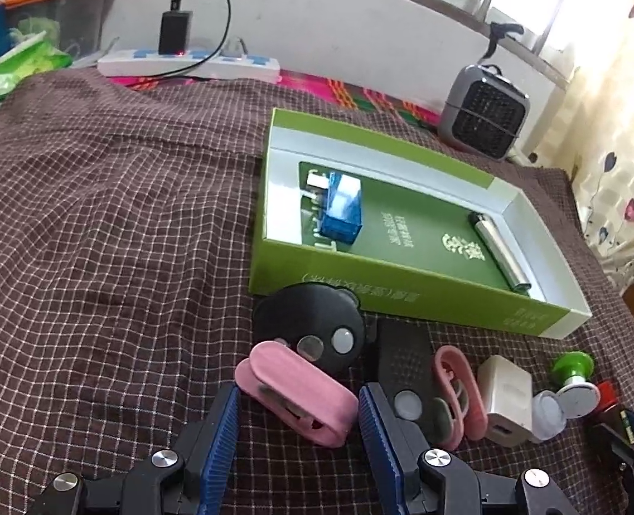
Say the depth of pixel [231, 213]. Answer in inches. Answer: Depth: 7.5 inches.
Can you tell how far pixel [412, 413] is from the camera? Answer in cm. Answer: About 11.9 centimetres from the camera.
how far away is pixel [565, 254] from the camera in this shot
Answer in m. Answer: It's 0.335 metres away.
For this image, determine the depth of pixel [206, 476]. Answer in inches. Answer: Approximately 2.5 inches.
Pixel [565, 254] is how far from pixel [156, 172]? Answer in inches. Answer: I get 16.8 inches.
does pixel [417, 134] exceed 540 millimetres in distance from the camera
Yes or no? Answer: no
